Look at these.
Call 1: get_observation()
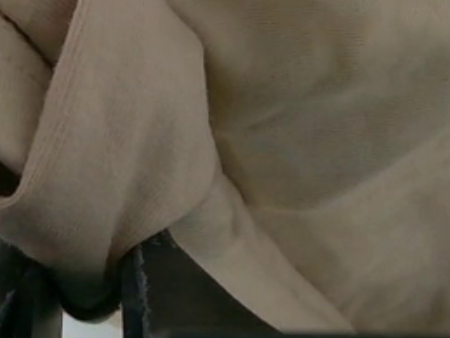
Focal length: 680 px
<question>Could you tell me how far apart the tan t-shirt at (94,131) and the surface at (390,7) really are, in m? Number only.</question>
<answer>0.066</answer>
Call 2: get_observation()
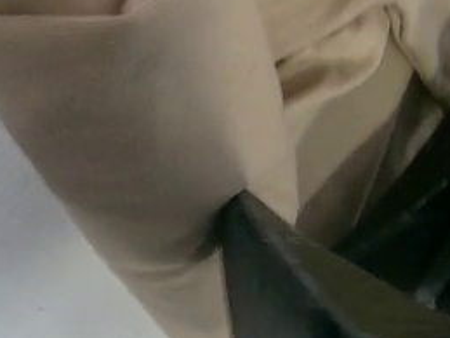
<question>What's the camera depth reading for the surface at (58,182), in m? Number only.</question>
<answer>0.133</answer>
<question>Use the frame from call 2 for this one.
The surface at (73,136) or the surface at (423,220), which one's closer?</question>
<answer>surface at (73,136)</answer>
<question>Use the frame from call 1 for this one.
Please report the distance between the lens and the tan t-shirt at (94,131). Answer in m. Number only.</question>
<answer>0.108</answer>
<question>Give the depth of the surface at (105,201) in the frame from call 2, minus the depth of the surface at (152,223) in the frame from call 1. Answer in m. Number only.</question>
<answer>0.020</answer>
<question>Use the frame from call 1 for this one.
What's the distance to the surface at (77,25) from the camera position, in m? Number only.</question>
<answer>0.105</answer>
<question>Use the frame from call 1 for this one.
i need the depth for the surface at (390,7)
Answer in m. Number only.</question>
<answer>0.138</answer>
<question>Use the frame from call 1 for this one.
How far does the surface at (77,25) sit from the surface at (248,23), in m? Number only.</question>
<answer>0.041</answer>
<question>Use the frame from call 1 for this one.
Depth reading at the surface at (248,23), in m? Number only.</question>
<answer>0.134</answer>
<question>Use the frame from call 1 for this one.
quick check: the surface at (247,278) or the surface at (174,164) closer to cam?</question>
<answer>surface at (174,164)</answer>
